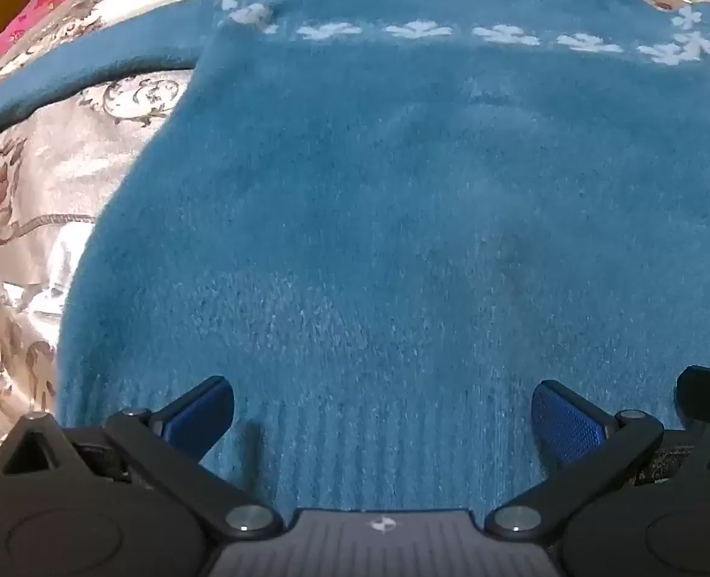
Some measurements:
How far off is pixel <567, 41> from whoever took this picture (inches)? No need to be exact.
Estimated at 12 inches.

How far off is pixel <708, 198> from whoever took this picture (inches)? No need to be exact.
Estimated at 8 inches.

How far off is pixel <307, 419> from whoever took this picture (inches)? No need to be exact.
Estimated at 6 inches.

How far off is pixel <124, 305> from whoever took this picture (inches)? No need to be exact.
Estimated at 7 inches.

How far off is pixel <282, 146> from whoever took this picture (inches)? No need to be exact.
Estimated at 9 inches.

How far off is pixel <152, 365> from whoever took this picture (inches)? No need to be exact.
Estimated at 7 inches.

